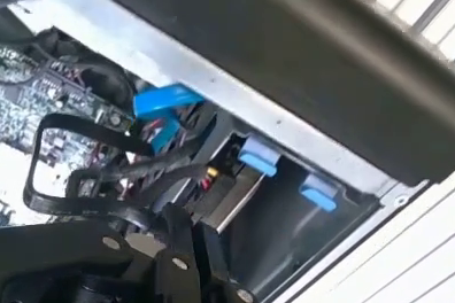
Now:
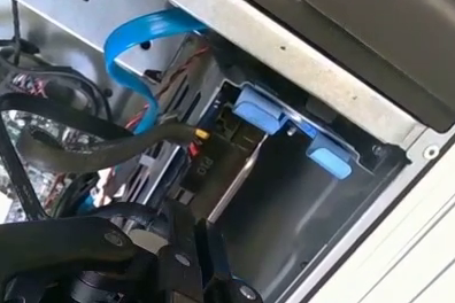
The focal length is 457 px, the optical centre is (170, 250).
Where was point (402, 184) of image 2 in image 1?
[376, 221]
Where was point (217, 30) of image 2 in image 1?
[225, 107]
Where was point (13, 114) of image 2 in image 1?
[52, 94]
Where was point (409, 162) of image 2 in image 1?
[382, 206]
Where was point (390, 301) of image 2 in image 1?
[393, 264]
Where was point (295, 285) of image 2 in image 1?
[287, 284]
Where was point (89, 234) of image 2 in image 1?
on the gripper
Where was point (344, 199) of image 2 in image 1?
[333, 218]
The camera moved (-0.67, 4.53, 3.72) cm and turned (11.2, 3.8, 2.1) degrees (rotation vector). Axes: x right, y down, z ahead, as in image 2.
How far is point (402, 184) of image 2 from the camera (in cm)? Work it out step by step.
Match in image 1: (376, 221)
Lens distortion: small
With the camera's turn undone = (376, 221) rotated by (-11.2, -3.8, -2.1) degrees = (342, 303)
Shift in y = 303 − 184 = 119 px
Pixels from centre = 303 − 250 = 53 px
Depth = (focal length × move down − pixels from centre × move ahead) ÷ shift = (457 × 4.53 − 53 × 3.72) ÷ 119 = (2070.21 − 197.16) ÷ 119 = 1873.05 ÷ 119 = 15.7 cm
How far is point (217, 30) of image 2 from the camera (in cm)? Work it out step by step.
Match in image 1: (225, 107)
Lens distortion: small
With the camera's turn undone = (225, 107) rotated by (-11.2, -3.8, -2.1) degrees = (189, 200)
Shift in y = 200 − 30 = 170 px
Pixels from centre = 200 − 250 = -50 px
Depth = (focal length × move down − pixels from centre × move ahead) ÷ shift = (457 × 4.53 − (-50) × 3.72) ÷ 170 = (2070.21 − (-186)) ÷ 170 = 2256.21 ÷ 170 = 13.3 cm
